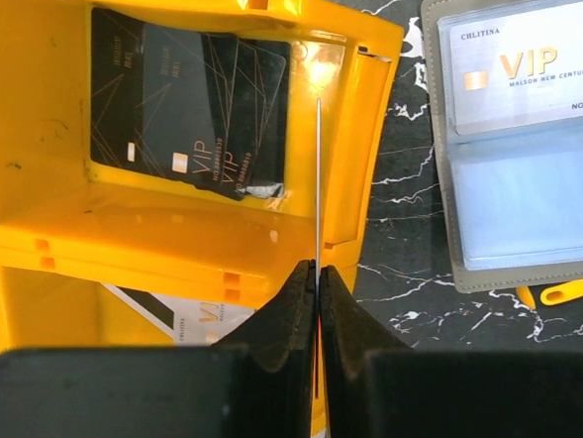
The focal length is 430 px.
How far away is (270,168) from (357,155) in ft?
0.203

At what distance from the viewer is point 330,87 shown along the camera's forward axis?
228mm

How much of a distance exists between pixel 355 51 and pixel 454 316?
0.179 metres

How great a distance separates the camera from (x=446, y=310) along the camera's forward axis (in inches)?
10.54

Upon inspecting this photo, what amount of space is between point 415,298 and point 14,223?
0.221 metres

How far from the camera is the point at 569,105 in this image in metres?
0.205

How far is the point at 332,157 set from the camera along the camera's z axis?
19.9 centimetres

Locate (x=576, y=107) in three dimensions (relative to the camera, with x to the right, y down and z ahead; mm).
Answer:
(145, -56, 205)

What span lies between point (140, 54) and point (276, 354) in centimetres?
21.4

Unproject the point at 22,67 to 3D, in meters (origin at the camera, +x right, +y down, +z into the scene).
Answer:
(-0.123, -0.069, 0.204)

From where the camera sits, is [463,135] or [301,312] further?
[463,135]

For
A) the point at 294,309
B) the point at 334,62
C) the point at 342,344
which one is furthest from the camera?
the point at 334,62

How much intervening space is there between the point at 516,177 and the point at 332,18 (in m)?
0.127

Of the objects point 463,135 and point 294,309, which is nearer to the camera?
point 294,309

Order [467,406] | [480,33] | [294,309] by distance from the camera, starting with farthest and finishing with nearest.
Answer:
[480,33], [294,309], [467,406]

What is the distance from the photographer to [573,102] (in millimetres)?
204

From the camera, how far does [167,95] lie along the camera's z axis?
242 mm

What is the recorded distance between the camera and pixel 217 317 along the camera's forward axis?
0.943 ft

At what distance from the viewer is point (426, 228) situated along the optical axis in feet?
0.823

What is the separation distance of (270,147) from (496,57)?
12.5 cm

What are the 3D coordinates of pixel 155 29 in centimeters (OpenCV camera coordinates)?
(-7.2, -10.1, 23.2)

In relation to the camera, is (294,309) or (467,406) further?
(294,309)

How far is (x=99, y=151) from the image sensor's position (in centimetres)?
26.1
